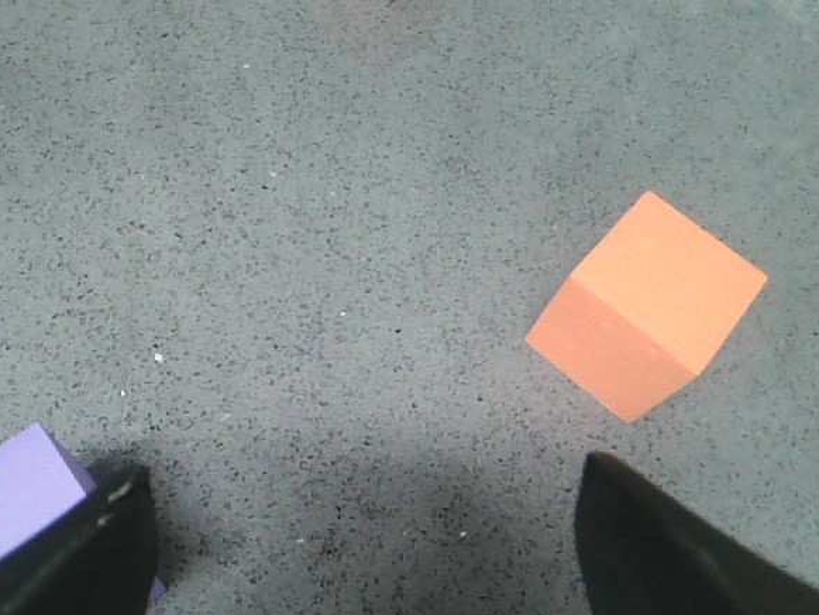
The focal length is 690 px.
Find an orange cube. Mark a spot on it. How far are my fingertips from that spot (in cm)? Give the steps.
Where the fingertips would meet: at (382, 512), depth ≈ 11.7 cm
Orange cube: at (649, 306), depth ≈ 27.0 cm
Ahead = object depth − fingertip depth = 27.0 − 11.7 = 15.3 cm
Right of the fingertips ≈ 10.7 cm
Down from the fingertips ≈ -3.8 cm
Distance = √(ahead² + right² + down²) = √(15.3² + 10.7² + (-3.8)²) = 19.1 cm
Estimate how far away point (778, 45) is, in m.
0.437
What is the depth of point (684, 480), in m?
0.306
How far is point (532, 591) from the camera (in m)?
0.278
